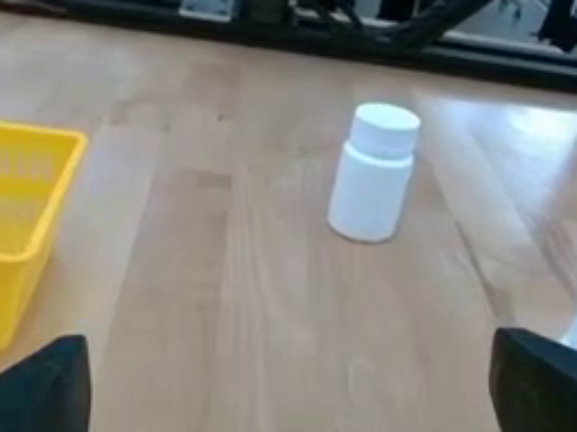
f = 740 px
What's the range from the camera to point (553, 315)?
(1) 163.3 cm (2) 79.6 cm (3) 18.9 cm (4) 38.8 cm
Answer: 4
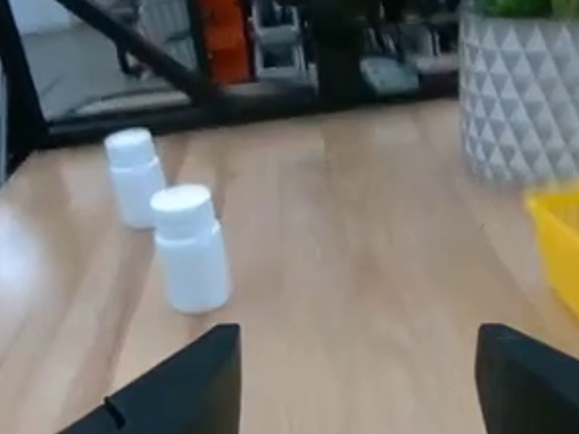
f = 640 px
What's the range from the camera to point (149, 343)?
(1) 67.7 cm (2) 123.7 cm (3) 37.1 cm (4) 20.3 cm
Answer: 3
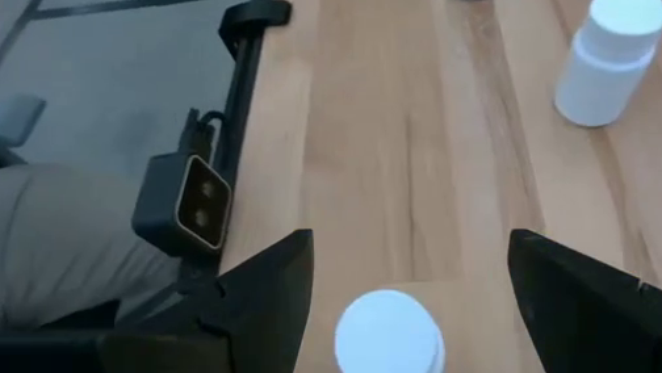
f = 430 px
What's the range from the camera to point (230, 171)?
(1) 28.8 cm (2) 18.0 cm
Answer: 1
